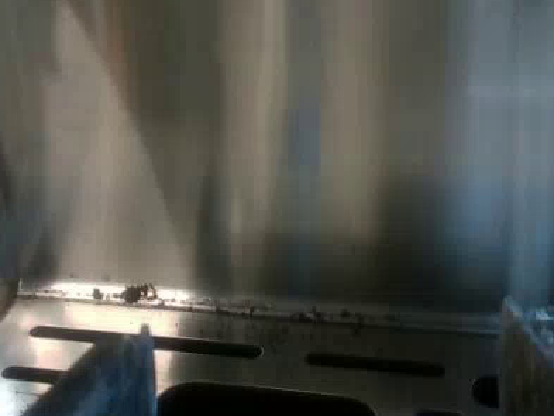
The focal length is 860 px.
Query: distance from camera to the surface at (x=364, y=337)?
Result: 23.3cm
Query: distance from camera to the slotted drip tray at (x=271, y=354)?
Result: 23.1cm
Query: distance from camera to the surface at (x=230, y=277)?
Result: 24.7cm
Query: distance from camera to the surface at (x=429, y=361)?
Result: 22.3cm
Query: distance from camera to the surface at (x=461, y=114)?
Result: 20.7cm
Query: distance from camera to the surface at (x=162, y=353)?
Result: 23.5cm
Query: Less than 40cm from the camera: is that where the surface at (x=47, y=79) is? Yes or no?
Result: yes
